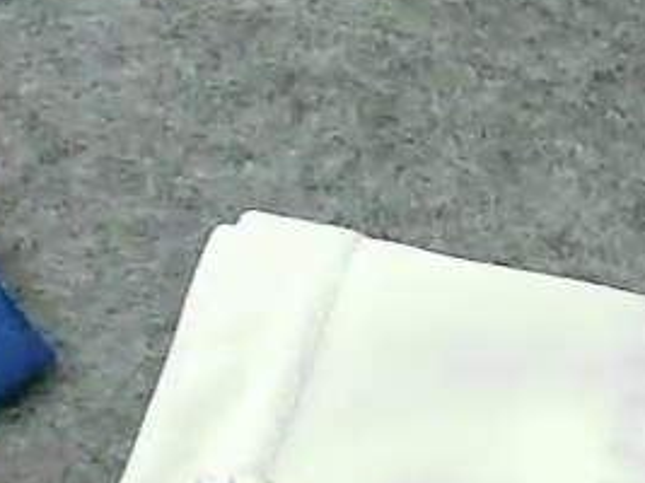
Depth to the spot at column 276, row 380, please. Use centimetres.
I'd say 17.7 cm.
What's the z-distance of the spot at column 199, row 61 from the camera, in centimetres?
It's about 21.6 cm away.
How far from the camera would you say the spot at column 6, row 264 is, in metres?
It's roughly 0.192 m from the lens.
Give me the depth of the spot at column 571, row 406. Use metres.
That's 0.165 m.
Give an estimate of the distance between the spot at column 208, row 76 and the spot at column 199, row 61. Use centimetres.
Straight line: 0.4 cm.
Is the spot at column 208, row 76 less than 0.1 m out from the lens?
no
